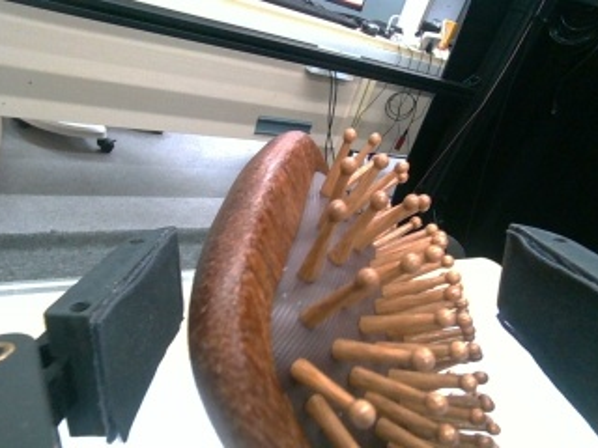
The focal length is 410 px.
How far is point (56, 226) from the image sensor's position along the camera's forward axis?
1.229m

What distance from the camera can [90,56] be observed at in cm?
105.8

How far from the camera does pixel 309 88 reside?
135.7 cm

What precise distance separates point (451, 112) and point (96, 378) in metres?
1.358

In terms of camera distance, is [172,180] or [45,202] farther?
[172,180]

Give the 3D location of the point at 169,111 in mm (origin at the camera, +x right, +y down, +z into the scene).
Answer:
(-396, -345, 1234)

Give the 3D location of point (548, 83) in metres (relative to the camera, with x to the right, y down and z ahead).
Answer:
(0.752, -0.426, 1.211)

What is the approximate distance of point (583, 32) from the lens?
1126 mm

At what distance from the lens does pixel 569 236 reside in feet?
4.041

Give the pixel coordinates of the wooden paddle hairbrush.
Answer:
[296,327]

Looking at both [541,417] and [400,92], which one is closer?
[541,417]

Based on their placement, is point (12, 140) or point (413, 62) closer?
point (413, 62)

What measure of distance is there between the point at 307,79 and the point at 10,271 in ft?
3.367

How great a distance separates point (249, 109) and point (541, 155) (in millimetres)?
952

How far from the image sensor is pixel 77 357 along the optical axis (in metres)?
0.062

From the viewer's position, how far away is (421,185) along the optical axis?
1388mm

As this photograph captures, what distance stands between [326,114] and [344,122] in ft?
0.284

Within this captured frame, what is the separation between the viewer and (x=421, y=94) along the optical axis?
152.8cm
